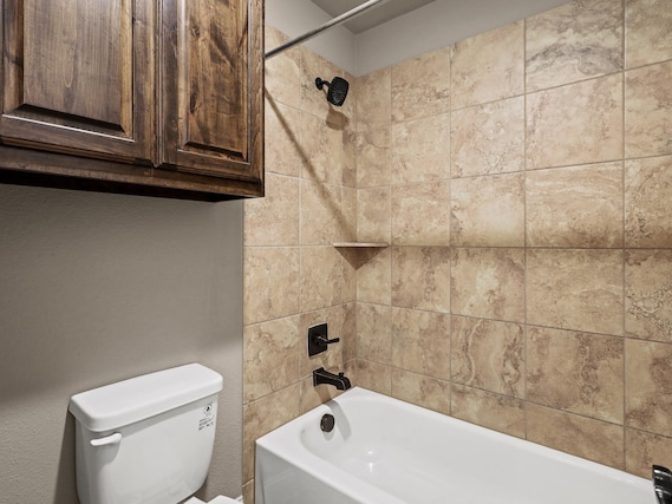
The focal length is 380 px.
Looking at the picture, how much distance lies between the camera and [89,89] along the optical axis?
818 millimetres

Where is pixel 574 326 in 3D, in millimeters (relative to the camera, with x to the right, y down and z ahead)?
(938, 293, 1510)

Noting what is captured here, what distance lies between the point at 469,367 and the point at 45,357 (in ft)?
5.28

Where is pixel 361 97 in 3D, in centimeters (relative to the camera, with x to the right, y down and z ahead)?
(14, -86, 213)

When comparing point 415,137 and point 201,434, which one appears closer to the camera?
point 201,434

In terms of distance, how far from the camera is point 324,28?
1356 millimetres

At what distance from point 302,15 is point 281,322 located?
1.45m

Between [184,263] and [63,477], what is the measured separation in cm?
71

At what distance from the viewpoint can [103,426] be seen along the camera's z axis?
1.00m

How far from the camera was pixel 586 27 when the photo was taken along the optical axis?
146 centimetres

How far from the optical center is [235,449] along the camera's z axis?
1.55 m

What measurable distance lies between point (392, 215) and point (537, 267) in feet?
2.40

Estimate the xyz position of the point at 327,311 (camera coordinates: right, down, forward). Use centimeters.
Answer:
(-4, 31, 198)

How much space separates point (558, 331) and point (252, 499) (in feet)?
4.76

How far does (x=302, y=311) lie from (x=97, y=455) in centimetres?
98

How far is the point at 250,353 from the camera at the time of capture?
161cm

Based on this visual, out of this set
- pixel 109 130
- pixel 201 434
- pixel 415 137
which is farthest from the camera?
pixel 415 137

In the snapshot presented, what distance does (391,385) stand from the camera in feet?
6.73

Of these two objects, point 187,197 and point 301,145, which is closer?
point 187,197

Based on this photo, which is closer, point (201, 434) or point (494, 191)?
point (201, 434)

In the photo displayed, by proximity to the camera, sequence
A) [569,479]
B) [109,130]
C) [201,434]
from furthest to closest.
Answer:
[569,479]
[201,434]
[109,130]

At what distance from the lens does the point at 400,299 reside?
1.99 m

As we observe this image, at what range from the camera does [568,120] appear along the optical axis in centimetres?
150
